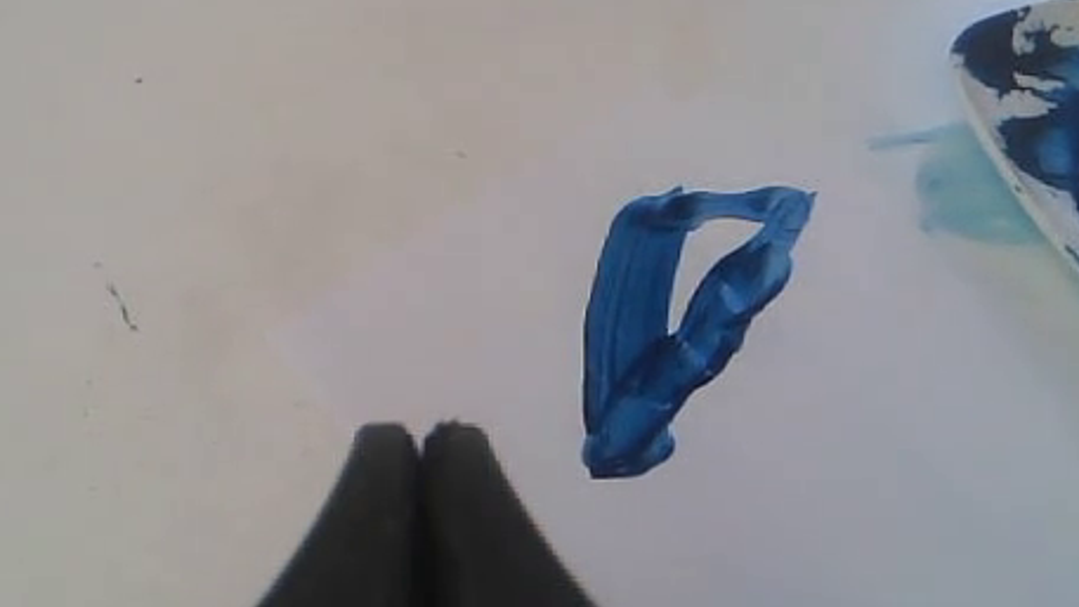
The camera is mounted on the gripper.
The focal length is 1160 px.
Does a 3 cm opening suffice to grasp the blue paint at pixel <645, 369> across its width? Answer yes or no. no
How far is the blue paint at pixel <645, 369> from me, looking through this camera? ~39.1 cm
